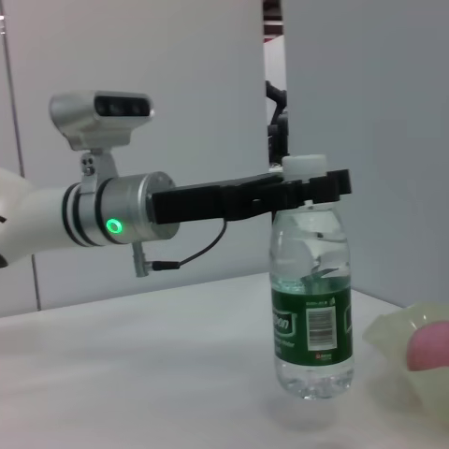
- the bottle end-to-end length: 0.147 m
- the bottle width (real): 0.057 m
